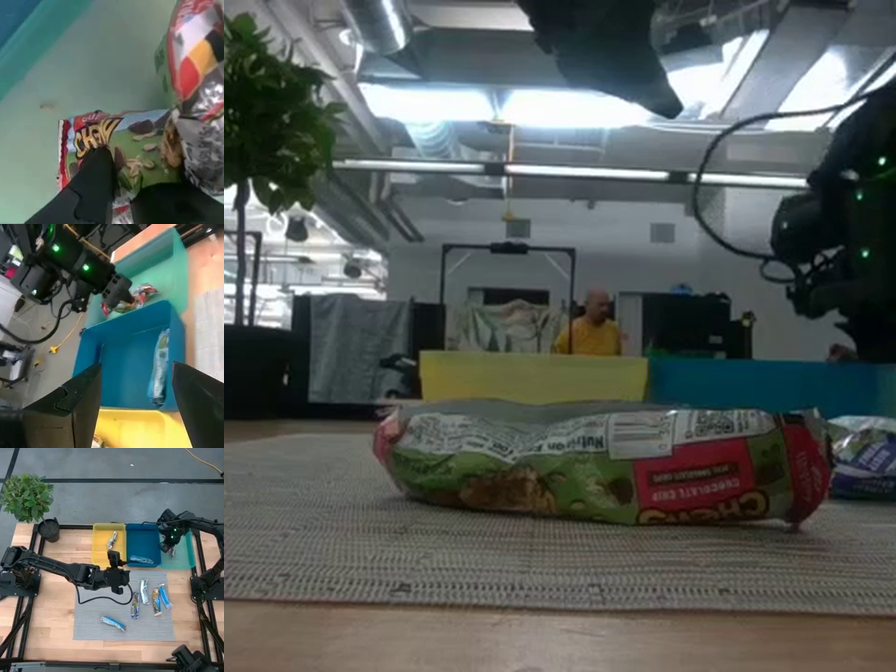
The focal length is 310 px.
(1) Is the green-red bar at pixel (134, 154) or the teal tray at pixel (19, 148) the nearer one?
Solution: the green-red bar
(2) does the camera sit more than 0.1 metres from pixel (73, 201)
Solution: no
(3) What distance is pixel (9, 156) from the camera at? No need to be exact.
Solution: 0.15 metres
(4) Can you tell how far pixel (202, 45) is from the camera? No need to be exact.
Solution: 0.08 metres
